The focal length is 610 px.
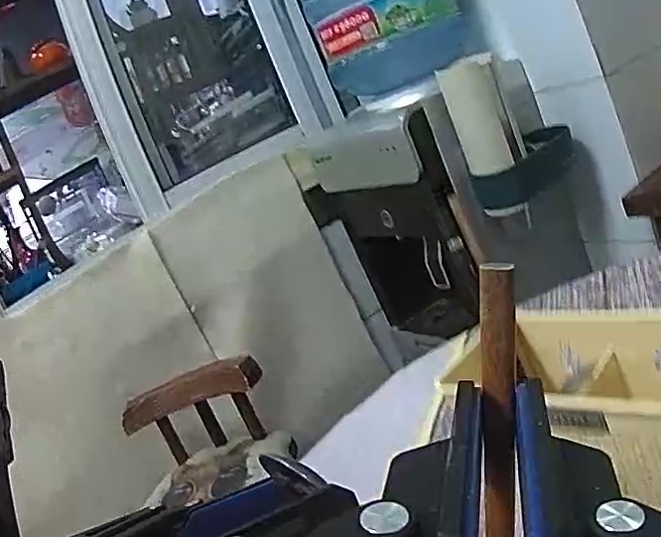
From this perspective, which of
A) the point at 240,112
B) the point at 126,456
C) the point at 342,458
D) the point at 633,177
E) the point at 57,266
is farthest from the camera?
the point at 240,112

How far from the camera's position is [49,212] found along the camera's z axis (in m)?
1.103

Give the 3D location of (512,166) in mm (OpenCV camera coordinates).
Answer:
(261, -149, 848)

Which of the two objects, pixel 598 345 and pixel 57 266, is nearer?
pixel 598 345

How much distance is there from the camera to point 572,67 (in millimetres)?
889

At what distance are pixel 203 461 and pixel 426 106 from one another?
25.56 inches

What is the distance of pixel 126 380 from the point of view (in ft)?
3.347

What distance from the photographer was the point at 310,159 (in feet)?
3.708

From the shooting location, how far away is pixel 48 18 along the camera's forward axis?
3.603 feet

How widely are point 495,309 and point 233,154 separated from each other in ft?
3.604

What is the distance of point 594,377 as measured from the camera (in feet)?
0.971

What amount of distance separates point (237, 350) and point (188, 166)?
35.1cm

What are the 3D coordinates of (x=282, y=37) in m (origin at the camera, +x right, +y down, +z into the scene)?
(-0.113, -0.454, 1.162)

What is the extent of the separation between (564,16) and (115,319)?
0.893 meters

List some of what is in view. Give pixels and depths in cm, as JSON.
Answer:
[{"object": "basket", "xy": [633, 436], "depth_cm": 22.4}, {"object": "brown chopstick", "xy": [496, 356], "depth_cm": 11.6}]

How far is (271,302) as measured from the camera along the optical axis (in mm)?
1140

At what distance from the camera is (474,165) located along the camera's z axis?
2.870 ft

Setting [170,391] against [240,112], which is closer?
[170,391]
